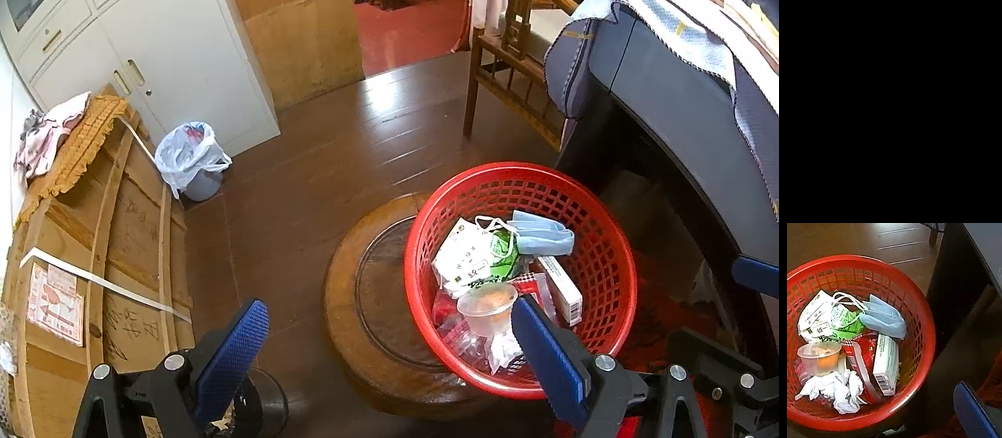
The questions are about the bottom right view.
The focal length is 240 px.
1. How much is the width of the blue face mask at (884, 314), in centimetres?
3.9
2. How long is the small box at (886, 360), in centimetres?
7.3
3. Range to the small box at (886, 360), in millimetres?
274
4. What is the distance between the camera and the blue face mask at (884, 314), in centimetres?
29.9
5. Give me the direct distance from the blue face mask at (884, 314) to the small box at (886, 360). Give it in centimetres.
6.0
